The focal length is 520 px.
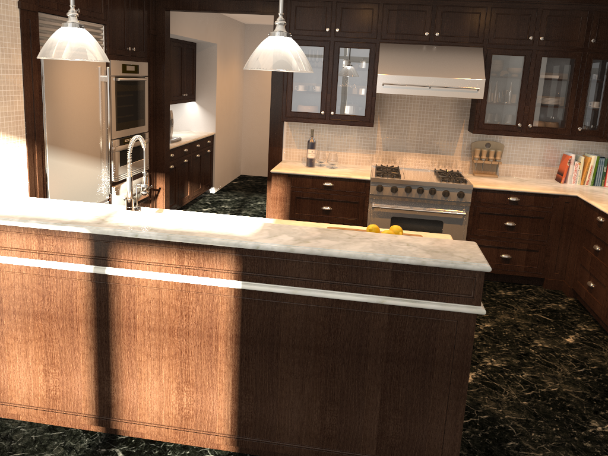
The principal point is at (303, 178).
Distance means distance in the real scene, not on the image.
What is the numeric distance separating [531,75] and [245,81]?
5290mm

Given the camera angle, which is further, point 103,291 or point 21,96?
point 21,96

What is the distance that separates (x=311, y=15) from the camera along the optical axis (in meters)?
4.95

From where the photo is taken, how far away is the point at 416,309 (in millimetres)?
2182

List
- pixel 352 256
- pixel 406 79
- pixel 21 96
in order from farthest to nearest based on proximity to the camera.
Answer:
pixel 406 79
pixel 21 96
pixel 352 256

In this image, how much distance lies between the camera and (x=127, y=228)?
231 centimetres

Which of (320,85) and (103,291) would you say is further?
(320,85)

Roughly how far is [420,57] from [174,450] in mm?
3692

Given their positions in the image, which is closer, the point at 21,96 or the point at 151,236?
the point at 151,236

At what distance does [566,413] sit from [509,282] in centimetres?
201

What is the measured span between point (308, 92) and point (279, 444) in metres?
3.38

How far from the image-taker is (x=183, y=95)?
7.11 meters

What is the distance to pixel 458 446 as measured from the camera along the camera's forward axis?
2.27 m

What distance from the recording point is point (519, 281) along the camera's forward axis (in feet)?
16.0

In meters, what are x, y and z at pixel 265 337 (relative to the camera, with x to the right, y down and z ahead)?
(-0.17, 0.70, 2.31)

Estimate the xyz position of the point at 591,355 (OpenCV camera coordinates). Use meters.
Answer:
(1.99, 1.22, 3.63)

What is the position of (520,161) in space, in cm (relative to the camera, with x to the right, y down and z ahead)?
(215, -17, 521)

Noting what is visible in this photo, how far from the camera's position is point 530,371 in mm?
3376

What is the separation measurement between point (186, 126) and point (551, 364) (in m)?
5.75

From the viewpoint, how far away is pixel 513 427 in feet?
9.23

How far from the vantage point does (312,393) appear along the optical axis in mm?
2331

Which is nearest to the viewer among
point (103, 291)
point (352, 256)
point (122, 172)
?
point (352, 256)

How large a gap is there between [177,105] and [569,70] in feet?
16.9
